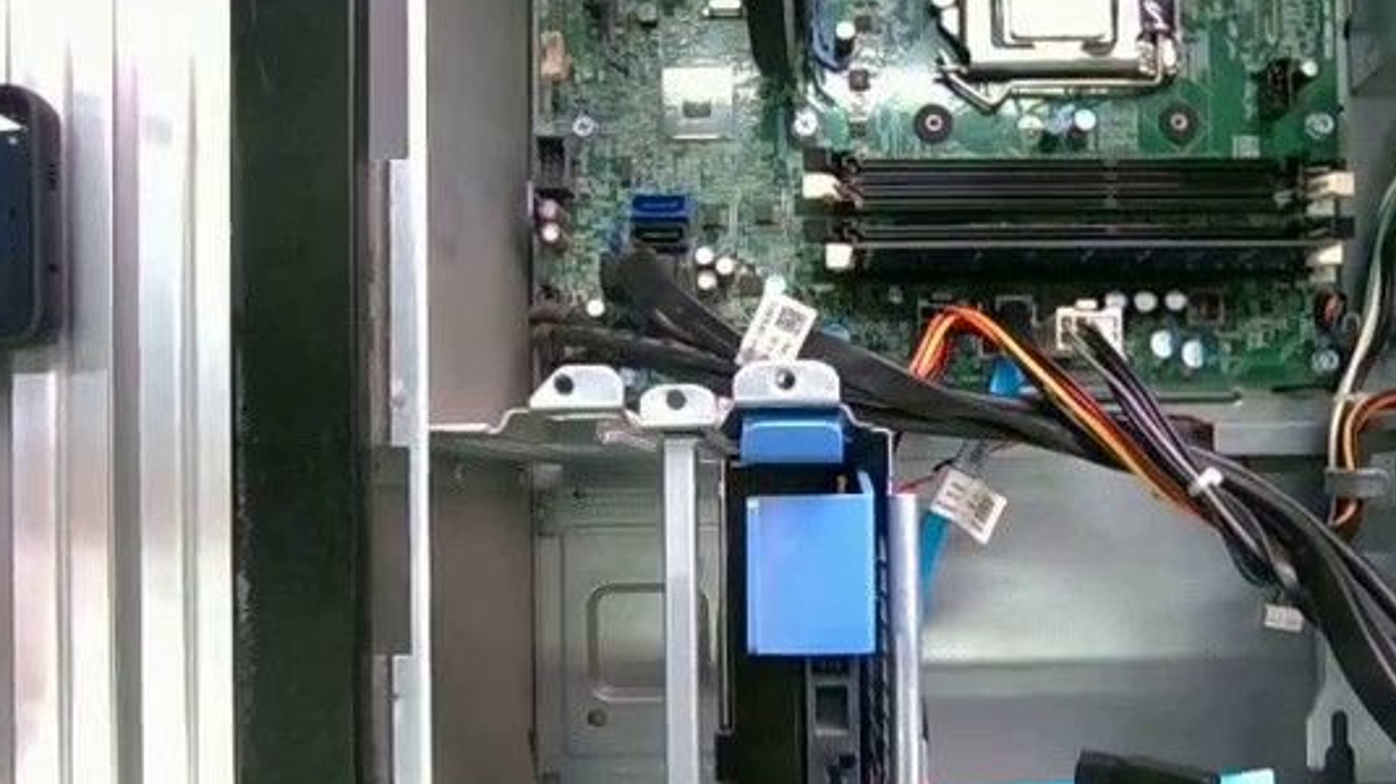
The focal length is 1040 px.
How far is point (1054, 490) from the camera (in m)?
0.327
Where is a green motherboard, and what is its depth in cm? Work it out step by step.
Location: (657, 95)
Edge pixels: (537, 118), (1339, 118)
Size in the image = 1339 - 537 = 802 px
Actual size ≈ 24.2 cm
Depth = focal length · actual size / size in the image = 1040 · 24.2 / 802 = 31.4 cm
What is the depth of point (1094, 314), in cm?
28.8
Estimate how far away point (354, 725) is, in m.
0.151
